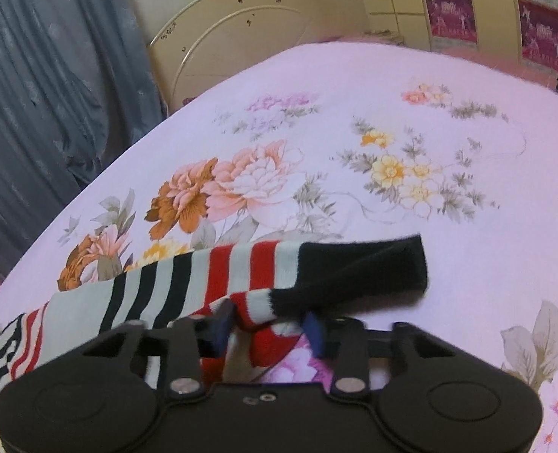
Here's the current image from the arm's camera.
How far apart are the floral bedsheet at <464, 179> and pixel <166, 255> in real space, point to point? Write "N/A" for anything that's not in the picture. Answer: 25.1 cm
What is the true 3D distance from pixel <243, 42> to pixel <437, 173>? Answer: 163.6 cm
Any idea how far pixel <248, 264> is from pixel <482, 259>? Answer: 14.5 cm
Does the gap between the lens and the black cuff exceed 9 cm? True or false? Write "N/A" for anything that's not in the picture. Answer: True
